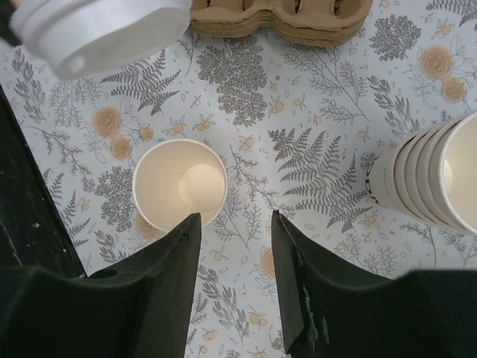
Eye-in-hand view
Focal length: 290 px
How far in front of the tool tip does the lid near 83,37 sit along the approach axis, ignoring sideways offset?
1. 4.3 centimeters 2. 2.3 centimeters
1.
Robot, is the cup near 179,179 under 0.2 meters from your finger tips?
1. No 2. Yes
1.
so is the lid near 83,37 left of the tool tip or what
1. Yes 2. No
1.
